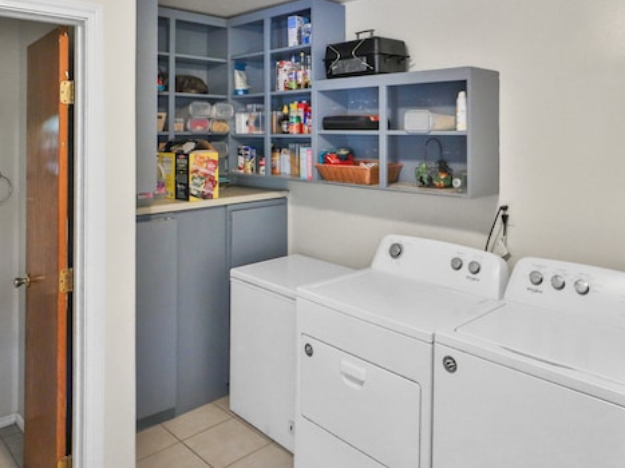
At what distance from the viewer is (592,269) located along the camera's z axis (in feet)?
6.74

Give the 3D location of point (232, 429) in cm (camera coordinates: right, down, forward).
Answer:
(-44, 107, 300)

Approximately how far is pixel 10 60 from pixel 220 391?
2163 mm

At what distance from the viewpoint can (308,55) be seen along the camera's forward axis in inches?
125

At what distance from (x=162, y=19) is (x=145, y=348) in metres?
1.99

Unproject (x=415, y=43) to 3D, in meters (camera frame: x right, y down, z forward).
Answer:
(0.54, -0.99, 2.85)

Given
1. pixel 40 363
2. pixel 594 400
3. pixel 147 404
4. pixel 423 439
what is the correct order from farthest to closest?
pixel 147 404, pixel 40 363, pixel 423 439, pixel 594 400

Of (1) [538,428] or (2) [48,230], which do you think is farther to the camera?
(2) [48,230]

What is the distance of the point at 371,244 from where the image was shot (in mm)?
3156

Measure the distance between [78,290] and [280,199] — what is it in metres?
1.70

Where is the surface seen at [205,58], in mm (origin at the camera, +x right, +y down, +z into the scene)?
(-694, -1141, 3533)

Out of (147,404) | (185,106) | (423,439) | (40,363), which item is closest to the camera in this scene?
(423,439)

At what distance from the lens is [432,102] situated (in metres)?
2.79

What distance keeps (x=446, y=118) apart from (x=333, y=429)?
4.91ft

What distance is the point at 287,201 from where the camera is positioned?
3.57 m

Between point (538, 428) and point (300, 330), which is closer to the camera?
point (538, 428)

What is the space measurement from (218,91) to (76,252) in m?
2.10

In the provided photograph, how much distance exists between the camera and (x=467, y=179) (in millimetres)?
2425

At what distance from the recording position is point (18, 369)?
9.77 ft

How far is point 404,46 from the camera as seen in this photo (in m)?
2.86

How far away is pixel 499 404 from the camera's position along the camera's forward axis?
175 centimetres

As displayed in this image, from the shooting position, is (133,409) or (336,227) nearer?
(133,409)

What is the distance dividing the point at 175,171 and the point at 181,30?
1.17m
